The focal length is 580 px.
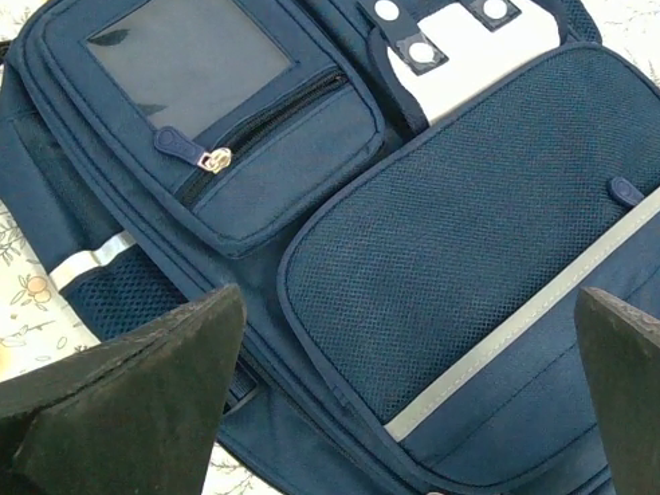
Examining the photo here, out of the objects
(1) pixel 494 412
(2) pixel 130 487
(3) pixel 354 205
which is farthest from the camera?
(3) pixel 354 205

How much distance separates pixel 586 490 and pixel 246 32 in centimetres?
29.4

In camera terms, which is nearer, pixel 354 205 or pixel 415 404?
pixel 415 404

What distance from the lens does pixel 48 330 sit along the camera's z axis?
1.174ft

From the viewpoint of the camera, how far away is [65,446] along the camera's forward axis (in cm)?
8.2

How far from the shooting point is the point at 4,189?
0.33 meters

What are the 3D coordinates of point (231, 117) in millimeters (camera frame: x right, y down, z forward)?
(-50, -67, 305)

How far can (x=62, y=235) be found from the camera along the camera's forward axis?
31.9 cm

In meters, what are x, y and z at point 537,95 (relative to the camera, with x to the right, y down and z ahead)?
(0.112, -0.082, 0.298)

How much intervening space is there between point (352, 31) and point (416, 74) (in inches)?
1.76

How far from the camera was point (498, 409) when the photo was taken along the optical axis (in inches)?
9.75

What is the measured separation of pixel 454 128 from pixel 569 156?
0.07 meters

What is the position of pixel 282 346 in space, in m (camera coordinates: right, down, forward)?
(-0.022, 0.047, 0.283)

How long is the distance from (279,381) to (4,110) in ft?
0.69

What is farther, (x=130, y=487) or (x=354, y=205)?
(x=354, y=205)

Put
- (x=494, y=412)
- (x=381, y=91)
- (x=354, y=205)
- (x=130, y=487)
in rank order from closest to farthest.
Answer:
(x=130, y=487)
(x=494, y=412)
(x=354, y=205)
(x=381, y=91)

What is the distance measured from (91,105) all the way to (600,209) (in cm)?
27.0

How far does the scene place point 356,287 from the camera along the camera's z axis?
27.3 centimetres

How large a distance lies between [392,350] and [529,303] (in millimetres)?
68

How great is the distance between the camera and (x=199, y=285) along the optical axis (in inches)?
11.57

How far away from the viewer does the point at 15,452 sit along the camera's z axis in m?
0.07

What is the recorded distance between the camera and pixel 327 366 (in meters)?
0.26

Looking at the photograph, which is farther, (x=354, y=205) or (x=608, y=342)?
(x=354, y=205)
